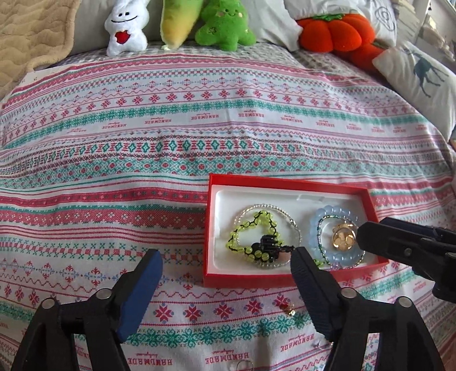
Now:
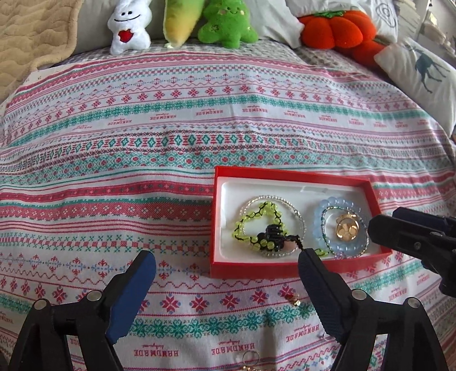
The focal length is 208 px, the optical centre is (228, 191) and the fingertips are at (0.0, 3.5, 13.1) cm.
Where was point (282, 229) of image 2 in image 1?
[277, 239]
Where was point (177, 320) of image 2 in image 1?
[170, 330]
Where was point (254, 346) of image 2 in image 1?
[248, 355]
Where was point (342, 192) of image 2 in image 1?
[339, 200]
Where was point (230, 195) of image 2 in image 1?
[224, 203]
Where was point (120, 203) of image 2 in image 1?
[113, 209]
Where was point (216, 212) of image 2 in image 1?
[210, 220]
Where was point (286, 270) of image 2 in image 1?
[281, 280]
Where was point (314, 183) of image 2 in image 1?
[310, 191]
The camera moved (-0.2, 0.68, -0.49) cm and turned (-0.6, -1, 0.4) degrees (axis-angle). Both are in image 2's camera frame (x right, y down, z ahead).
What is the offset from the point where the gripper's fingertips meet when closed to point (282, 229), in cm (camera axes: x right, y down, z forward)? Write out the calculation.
Match in image 1: (277, 239)
Lens distortion: small
With the camera's turn undone = (277, 239) rotated by (0.6, 1, -0.4) degrees = (281, 237)
Shift in y = 237 − 229 = 8 px, too small to triangulate
Depth by eye ≈ 19.3 cm
Right of the camera = (x − centre x) × depth / focal length = (282 − 228) × 19.3 / 208 = 5.0 cm
Down from the camera = (y − centre y) × depth / focal length = (229 − 191) × 19.3 / 208 = 3.5 cm
From the fingertips = (right, down, depth) − fingertips = (5.0, 3.5, 19.3) − (0.0, 3.5, 13.1) = (5.0, 0.0, 6.2) cm
Between the fingers? no
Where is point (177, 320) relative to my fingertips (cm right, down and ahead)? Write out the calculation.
Match in image 1: (170, 330)
Lens distortion: too large to triangulate
Depth by eye ≈ 17.3 cm
Right of the camera ≈ -5.1 cm
Down from the camera ≈ 12.8 cm
From the fingertips = (right, down, depth) − fingertips = (-5.1, 12.8, 17.3) − (0.0, 3.5, 13.1) = (-5.1, 9.3, 4.2) cm
Between the fingers? no
